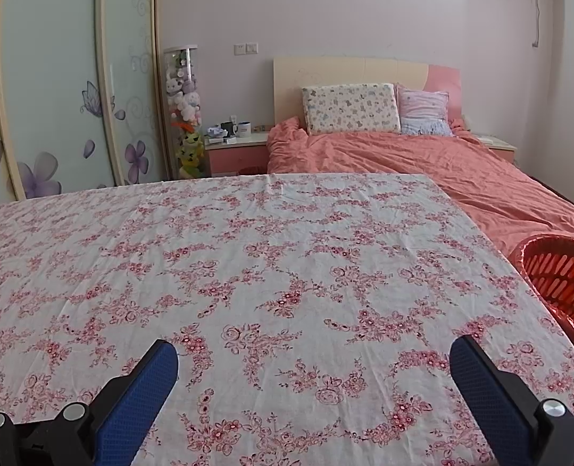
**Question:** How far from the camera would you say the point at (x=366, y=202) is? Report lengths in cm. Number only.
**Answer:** 52.7

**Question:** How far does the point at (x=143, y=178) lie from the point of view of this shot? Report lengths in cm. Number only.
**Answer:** 204.5

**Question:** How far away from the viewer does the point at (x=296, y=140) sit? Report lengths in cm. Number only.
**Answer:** 188.1

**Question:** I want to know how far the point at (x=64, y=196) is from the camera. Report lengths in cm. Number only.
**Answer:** 66.7

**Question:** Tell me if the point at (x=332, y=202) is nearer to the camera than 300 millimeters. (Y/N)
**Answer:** N

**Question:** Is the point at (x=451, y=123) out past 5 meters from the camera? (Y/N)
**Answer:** N

